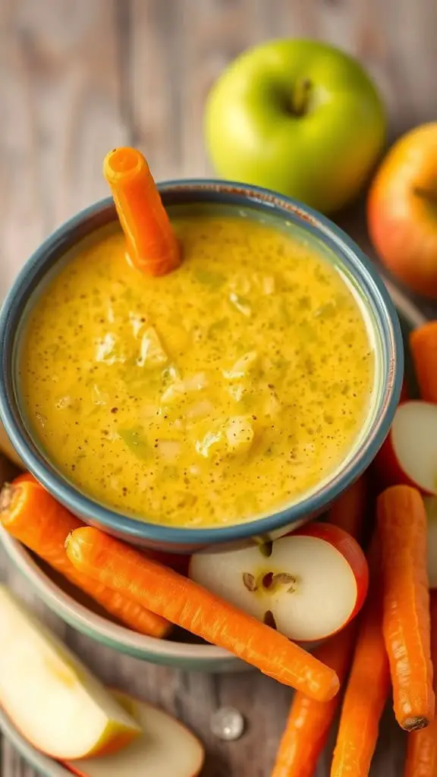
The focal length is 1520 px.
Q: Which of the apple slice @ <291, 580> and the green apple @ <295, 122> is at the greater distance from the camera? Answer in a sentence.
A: As for the apple slice @ <291, 580> and the green apple @ <295, 122>, the farther away is the green apple.
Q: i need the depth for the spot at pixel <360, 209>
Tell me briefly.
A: The spot at pixel <360, 209> sits 67.9 centimeters from the camera.
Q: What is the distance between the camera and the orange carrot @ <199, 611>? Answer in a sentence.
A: The distance between the lens and the orange carrot @ <199, 611> is 54.7 centimeters.
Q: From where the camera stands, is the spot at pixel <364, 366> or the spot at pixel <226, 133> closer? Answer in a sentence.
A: Between the spot at pixel <364, 366> and the spot at pixel <226, 133>, the one more in the foreground is the spot at pixel <364, 366>.
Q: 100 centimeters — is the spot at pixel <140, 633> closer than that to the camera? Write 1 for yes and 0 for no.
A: 1
